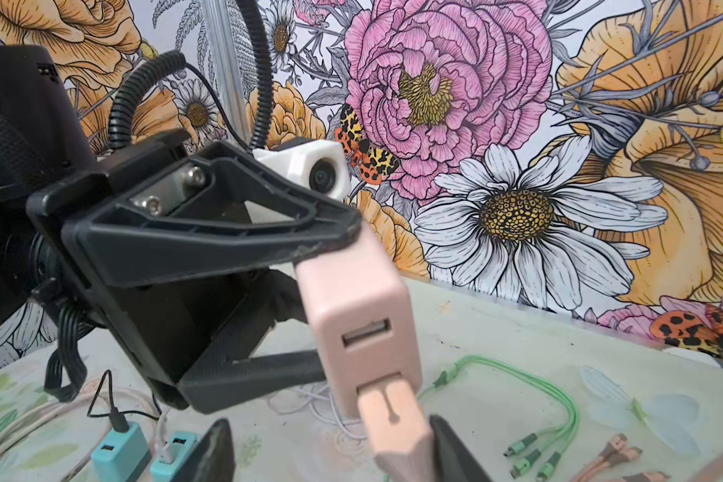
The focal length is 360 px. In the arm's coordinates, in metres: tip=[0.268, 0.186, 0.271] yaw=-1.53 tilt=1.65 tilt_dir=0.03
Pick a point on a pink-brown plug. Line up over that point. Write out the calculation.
Pink-brown plug: pixel (353, 315)
Going straight down, the gripper lands at: (330, 433)
Offset right in the picture ≈ 0.009 m
Offset up in the picture ≈ 0.004 m
Picture right, in the arm's axes = (cos(yaw), sin(yaw)) = (cos(-1.53), sin(-1.53)) = (0.041, -0.999)
Picture up, in the arm's axes = (-sin(yaw), cos(yaw)) = (0.999, 0.041)
Move = offset right × picture right + offset up × picture up = 0.009 × (0.041, -0.999) + 0.004 × (0.999, 0.041) = (0.004, -0.009) m
New position = tip + move = (0.268, 0.186) + (0.004, -0.009) = (0.272, 0.177) m
Length of the move = √(0.004² + (-0.009)²) = 0.010 m
Lined up before the move (within 0.02 m)? 0.010 < 0.02, so yes
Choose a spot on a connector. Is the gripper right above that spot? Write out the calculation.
Connector: pixel (392, 421)
Going straight down, the gripper lands at: (330, 433)
Offset right in the picture ≈ 0.016 m
Offset up in the picture ≈ -0.005 m (as if seen from straight overhead; perspective puts the point's pixel above the landing spot)
Picture right, in the arm's axes = (cos(yaw), sin(yaw)) = (cos(-1.53), sin(-1.53)) = (0.041, -0.999)
Picture up, in the arm's axes = (-sin(yaw), cos(yaw)) = (0.999, 0.041)
Move = offset right × picture right + offset up × picture up = 0.016 × (0.041, -0.999) + (-0.005) × (0.999, 0.041) = (-0.004, -0.016) m
New position = tip + move = (0.268, 0.186) + (-0.004, -0.016) = (0.264, 0.170) m
Length of the move = √((-0.004)² + (-0.016)²) = 0.016 m
Lined up (within 0.02 m)? 0.016 < 0.02, so yes
